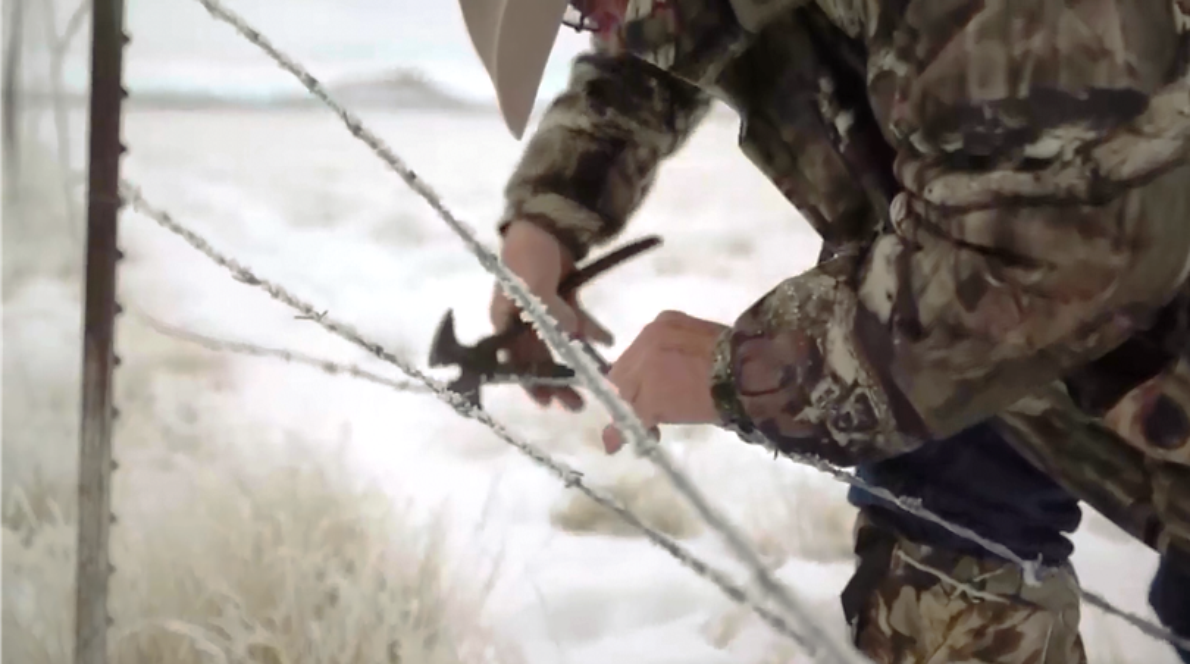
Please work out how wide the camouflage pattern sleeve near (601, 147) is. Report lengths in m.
0.16
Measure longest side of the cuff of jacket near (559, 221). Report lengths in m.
0.12
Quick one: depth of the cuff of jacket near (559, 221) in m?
1.74
